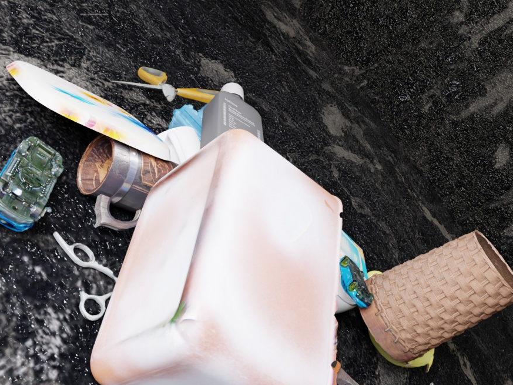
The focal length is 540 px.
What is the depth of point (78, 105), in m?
0.65
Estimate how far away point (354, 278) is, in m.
0.85
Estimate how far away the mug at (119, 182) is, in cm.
64.2
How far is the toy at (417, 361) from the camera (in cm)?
103.0
